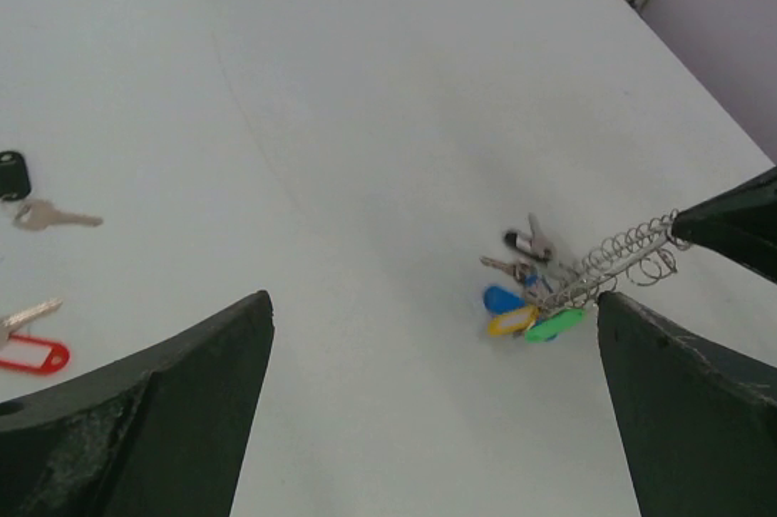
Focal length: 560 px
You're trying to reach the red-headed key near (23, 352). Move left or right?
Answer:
Left, judging by the image.
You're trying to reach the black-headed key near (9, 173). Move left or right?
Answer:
Left, judging by the image.
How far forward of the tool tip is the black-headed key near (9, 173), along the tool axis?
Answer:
Roughly 214 mm ahead of the tips.
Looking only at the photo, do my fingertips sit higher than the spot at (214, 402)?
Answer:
Yes.
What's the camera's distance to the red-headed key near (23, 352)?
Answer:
Depth: 342 mm.
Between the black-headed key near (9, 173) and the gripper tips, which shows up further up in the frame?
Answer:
The black-headed key near (9, 173) is further up in the frame.
